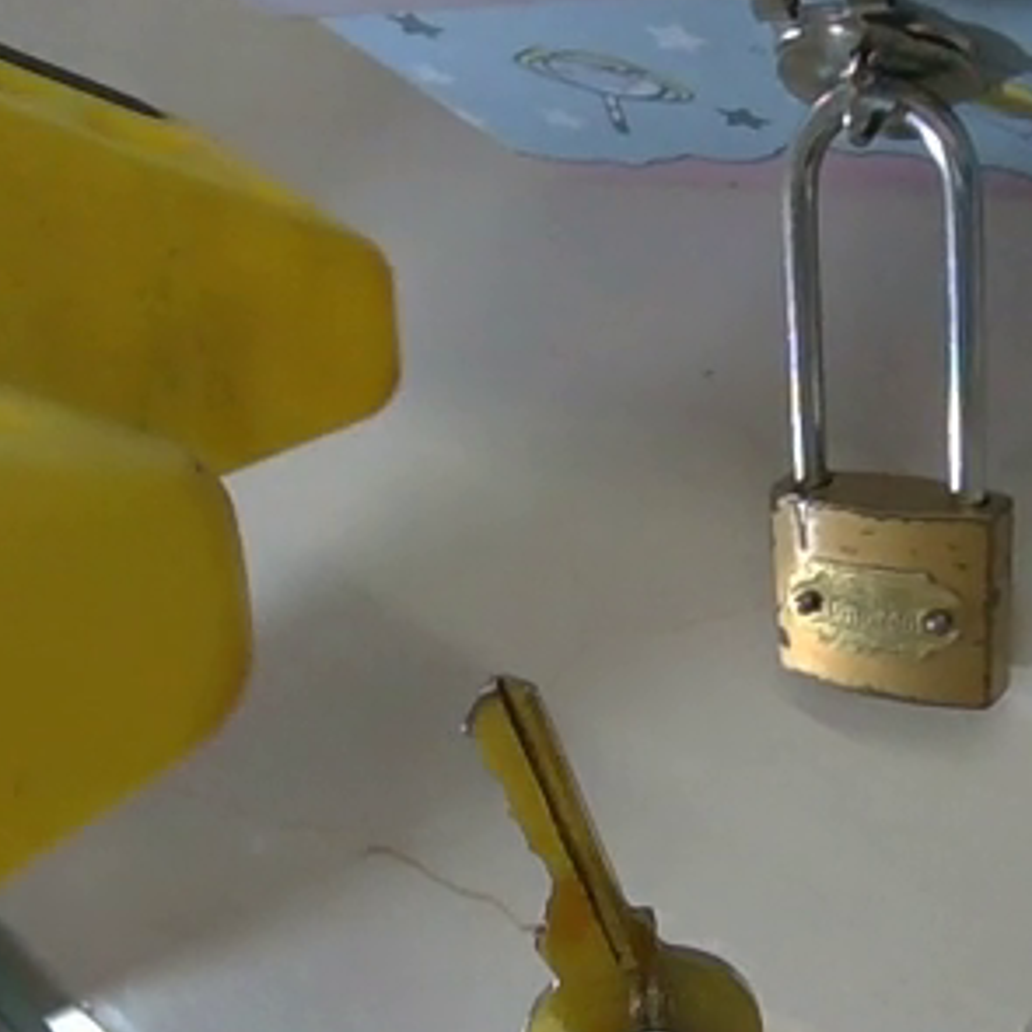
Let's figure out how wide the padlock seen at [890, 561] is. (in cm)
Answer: 2.3 centimetres
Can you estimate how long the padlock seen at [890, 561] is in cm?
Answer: 7.2 centimetres
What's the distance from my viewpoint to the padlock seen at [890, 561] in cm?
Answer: 16.7 centimetres
